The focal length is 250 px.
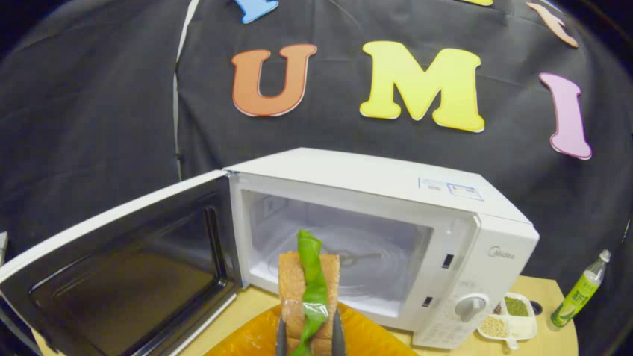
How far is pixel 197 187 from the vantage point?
29.7cm

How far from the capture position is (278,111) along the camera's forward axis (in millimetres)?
671

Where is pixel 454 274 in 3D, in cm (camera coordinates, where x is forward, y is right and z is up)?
(24.0, 17.8, -12.8)

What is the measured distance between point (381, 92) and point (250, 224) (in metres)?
0.488

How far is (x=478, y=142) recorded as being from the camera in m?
0.514

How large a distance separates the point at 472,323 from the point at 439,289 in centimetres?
9.1

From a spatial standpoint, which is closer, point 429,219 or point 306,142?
point 429,219

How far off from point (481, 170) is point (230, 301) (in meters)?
0.684

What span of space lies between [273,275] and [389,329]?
24.9cm

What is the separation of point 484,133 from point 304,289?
630 millimetres

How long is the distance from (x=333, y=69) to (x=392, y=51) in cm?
17.9

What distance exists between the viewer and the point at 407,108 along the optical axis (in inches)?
22.33

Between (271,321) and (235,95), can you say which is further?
(235,95)

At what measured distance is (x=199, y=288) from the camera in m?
0.315

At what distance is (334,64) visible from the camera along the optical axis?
59.8cm

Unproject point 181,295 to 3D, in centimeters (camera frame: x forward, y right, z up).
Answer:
(27.0, -20.2, -19.2)

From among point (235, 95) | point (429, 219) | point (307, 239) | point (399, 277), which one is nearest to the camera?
point (307, 239)

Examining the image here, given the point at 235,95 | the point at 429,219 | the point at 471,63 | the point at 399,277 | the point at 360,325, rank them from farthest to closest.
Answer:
the point at 235,95
the point at 471,63
the point at 399,277
the point at 429,219
the point at 360,325

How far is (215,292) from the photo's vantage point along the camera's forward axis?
1.118 feet

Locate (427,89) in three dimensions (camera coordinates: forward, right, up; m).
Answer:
(0.537, 0.289, 0.273)

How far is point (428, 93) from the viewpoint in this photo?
539mm

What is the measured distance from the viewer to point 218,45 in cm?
64.8
